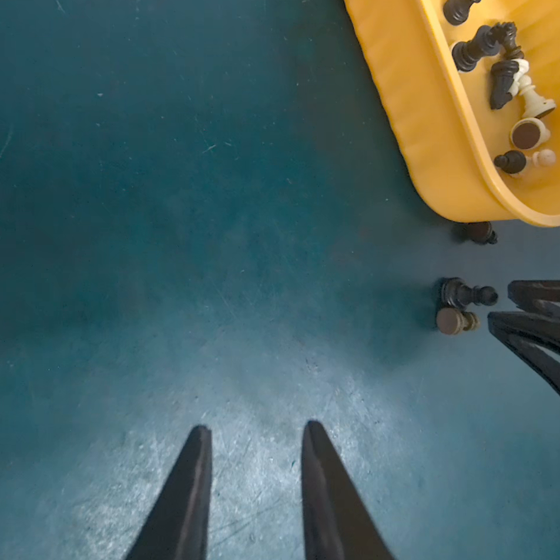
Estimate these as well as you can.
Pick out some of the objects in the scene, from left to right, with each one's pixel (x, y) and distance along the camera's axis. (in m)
1. black chess piece: [449, 320], 0.243 m
2. black chess piece: [453, 292], 0.249 m
3. black chess piece: [482, 232], 0.263 m
4. black chess piece: [485, 43], 0.239 m
5. black chess piece: [503, 72], 0.286 m
6. black chess piece: [507, 31], 0.274 m
7. black chess piece: [513, 161], 0.279 m
8. white chess piece: [536, 106], 0.287 m

